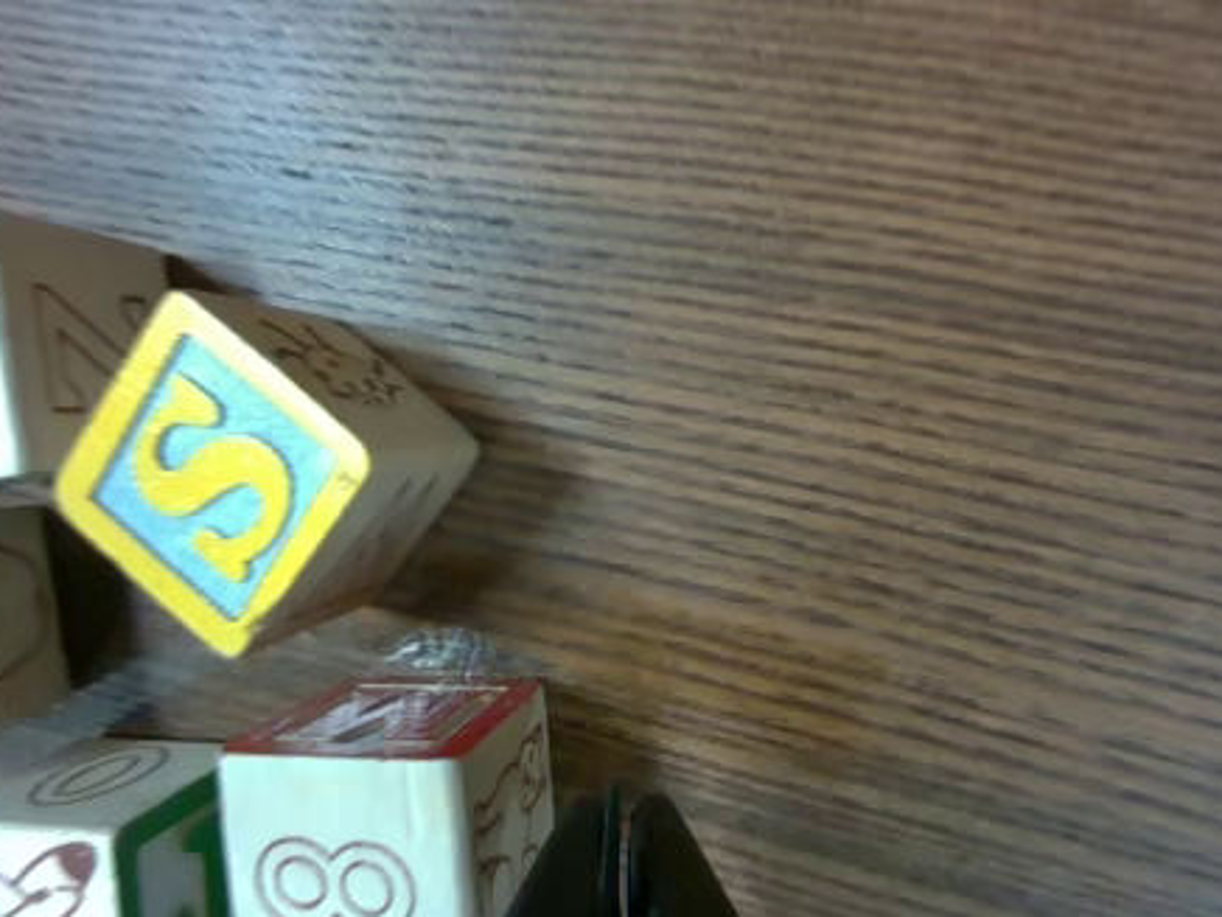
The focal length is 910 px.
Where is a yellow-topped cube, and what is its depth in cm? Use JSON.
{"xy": [267, 466], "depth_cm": 9.6}
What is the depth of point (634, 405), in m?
0.117
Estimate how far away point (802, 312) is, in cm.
11.1
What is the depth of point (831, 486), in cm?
11.3
